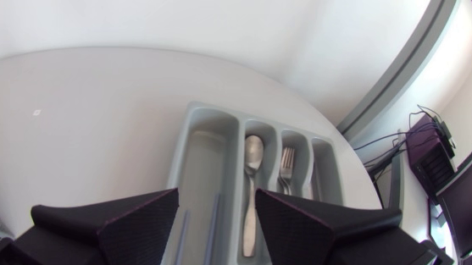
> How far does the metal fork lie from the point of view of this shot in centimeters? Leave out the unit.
32.8
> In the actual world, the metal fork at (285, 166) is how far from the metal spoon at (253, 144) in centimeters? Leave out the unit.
7.4
